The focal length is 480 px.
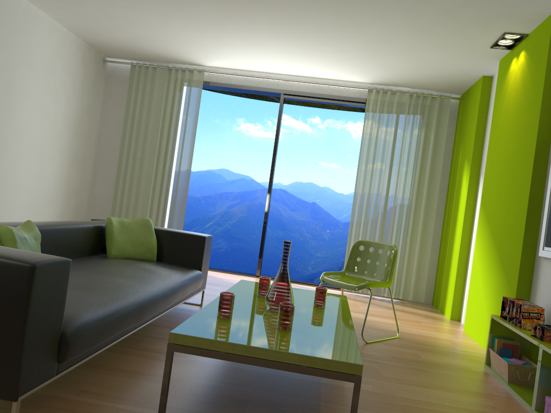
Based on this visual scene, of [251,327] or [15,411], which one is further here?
[251,327]

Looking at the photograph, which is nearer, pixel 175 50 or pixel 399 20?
pixel 399 20

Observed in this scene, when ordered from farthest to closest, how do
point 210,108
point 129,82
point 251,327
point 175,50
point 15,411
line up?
point 210,108
point 129,82
point 175,50
point 251,327
point 15,411

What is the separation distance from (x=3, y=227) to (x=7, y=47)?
2.96 meters

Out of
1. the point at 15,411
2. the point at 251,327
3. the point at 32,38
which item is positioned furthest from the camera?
the point at 32,38

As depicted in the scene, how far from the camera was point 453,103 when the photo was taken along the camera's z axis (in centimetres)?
600

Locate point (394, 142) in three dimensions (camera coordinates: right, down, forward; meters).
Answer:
(1.48, -0.79, 5.93)

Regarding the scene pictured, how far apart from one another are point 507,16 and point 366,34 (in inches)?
47.7

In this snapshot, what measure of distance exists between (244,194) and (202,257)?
27.9 ft

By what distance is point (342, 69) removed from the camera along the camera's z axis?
18.2 ft

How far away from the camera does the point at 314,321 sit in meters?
2.56

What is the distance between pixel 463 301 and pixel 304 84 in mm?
3264

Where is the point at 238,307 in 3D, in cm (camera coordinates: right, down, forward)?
(-20, 56, 265)

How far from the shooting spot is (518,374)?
119 inches

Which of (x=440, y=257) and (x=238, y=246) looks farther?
(x=238, y=246)

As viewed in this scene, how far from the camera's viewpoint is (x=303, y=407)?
2.27 meters

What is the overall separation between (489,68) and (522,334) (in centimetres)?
303

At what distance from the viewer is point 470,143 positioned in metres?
5.23

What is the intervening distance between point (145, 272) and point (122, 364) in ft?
2.75

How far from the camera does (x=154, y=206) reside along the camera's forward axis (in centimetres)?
624

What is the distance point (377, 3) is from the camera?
148 inches

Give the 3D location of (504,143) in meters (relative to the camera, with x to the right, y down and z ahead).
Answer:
(2.00, -0.55, 4.17)

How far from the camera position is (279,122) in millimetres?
6263
